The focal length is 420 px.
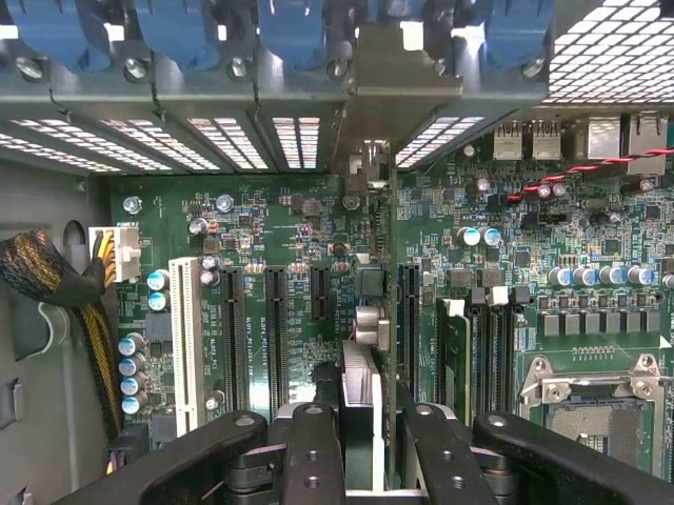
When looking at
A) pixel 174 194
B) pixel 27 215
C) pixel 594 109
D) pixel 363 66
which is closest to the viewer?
pixel 363 66

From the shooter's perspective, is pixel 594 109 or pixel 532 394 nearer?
pixel 594 109

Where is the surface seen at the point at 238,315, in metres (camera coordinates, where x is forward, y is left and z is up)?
(0.195, 0.046, -0.027)

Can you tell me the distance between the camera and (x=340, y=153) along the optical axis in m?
0.139

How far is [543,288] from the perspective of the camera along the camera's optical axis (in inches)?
8.01

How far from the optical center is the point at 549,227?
0.202 m

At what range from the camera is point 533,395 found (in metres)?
0.205

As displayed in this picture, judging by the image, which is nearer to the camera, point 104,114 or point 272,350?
point 104,114

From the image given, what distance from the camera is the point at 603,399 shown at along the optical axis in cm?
20.7

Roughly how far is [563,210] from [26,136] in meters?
0.215

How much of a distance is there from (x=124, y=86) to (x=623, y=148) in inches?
7.47

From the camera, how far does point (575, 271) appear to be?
202mm

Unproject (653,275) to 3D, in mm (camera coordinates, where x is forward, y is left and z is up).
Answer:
(198, -153, -8)

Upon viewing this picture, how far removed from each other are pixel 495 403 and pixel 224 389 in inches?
5.21

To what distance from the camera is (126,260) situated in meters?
0.173

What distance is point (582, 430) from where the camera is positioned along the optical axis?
207 mm

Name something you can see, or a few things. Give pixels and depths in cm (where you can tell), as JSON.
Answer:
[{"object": "gpu", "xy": [363, 383]}, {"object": "green motherboard", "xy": [295, 243], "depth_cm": 19.5}, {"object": "CPU socket", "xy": [607, 405], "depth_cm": 20.7}]

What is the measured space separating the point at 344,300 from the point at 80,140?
0.407 feet
